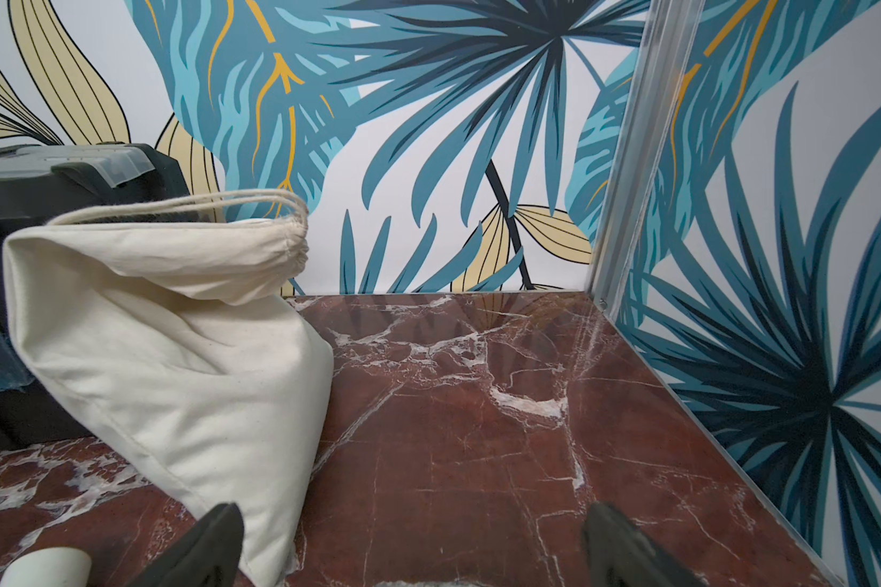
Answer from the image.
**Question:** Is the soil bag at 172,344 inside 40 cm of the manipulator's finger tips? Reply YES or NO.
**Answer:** YES.

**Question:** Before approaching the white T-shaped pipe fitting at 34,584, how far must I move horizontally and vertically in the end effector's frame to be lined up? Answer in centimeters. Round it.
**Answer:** Left 18 cm, down 10 cm.

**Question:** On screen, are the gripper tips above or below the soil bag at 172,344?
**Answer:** Below.

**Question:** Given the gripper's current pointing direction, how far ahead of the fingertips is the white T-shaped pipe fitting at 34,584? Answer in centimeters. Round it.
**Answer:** About 4 cm.

